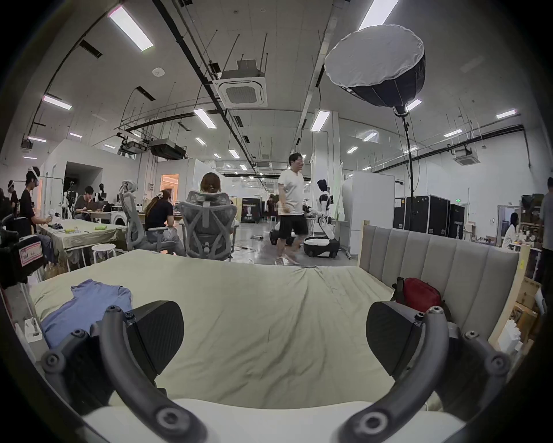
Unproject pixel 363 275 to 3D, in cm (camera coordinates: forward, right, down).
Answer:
(100.2, 60.6, 37.2)

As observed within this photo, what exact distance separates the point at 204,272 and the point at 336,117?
711.1 cm

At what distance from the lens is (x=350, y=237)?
3.090 metres

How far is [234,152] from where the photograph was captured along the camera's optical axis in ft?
23.441

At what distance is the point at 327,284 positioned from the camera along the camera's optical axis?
885 millimetres

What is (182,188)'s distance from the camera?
6471mm

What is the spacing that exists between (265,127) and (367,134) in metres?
4.694

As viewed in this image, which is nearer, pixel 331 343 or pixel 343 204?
pixel 331 343

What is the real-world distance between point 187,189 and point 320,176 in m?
5.649

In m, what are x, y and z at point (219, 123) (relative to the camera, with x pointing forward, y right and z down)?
(5.959, -2.443, -4.189)

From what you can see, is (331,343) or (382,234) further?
(382,234)

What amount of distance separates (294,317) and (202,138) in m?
8.853

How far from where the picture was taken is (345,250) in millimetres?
3386

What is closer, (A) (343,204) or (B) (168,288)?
(B) (168,288)

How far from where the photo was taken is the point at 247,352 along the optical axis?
1.251 ft

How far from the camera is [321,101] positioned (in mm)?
4864

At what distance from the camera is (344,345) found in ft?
1.333

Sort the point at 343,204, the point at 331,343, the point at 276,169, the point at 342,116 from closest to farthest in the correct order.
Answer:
the point at 331,343, the point at 343,204, the point at 342,116, the point at 276,169

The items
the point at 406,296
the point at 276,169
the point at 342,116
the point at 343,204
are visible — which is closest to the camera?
the point at 406,296

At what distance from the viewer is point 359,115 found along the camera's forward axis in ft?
17.094

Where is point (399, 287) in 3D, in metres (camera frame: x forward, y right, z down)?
(0.571, 0.562, 0.299)

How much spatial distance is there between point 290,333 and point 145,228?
6.700 ft

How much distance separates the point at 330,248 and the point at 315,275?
2110mm
